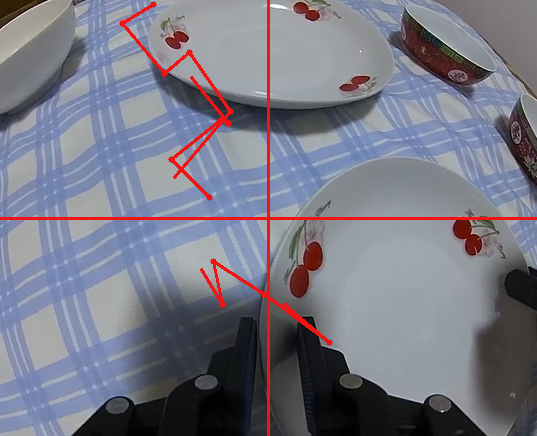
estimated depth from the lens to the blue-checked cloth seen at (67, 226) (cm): 13.7
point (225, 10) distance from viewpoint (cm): 21.9
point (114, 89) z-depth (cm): 17.7
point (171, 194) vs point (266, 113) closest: point (171, 194)
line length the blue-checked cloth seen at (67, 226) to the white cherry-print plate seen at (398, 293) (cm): 18.8
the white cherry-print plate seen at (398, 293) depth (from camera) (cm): 14.2
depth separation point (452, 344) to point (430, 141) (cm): 6.5
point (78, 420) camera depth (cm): 9.8
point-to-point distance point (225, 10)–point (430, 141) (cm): 21.3
